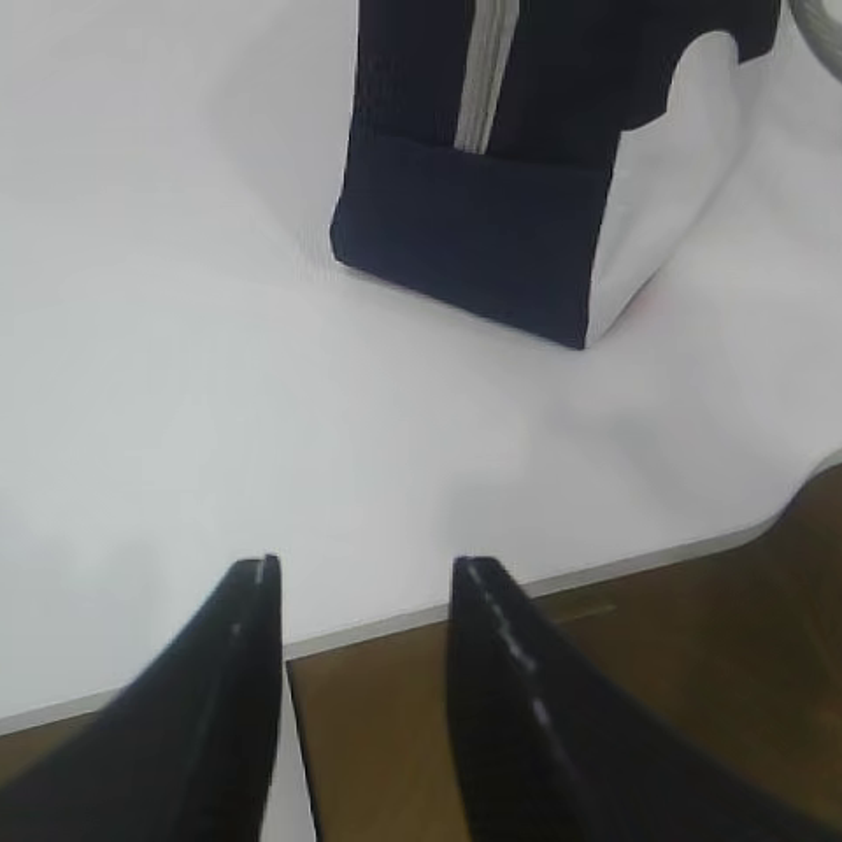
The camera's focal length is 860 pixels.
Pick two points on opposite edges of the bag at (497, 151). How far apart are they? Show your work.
Actual size ≈ 16.4 cm
Endpoints: (350, 133), (723, 180)
Size in pixels = √((723 − 350)² + (180 − 133)²) = 376 px
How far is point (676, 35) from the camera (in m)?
0.297
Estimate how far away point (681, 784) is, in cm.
6.8
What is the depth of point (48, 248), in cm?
46.6
